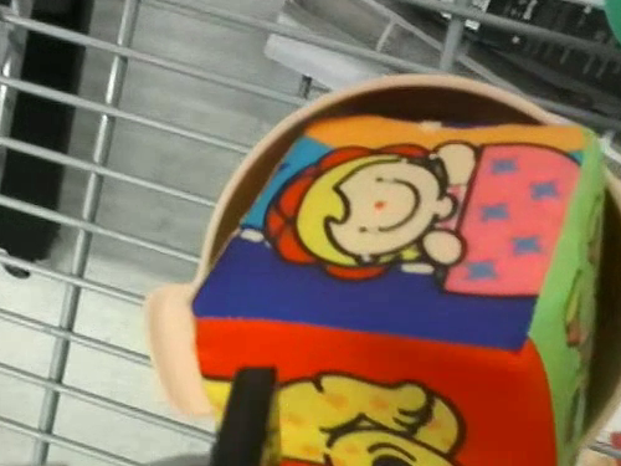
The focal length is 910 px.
Pixel x=226, y=462 appears at a camera distance of 11cm.
Pixel x=3, y=139 sits 33cm from the camera.
In camera coordinates, pixel x=25, y=224 has a depth of 102cm.
Pixel x=19, y=86 appears at a camera distance of 33cm.
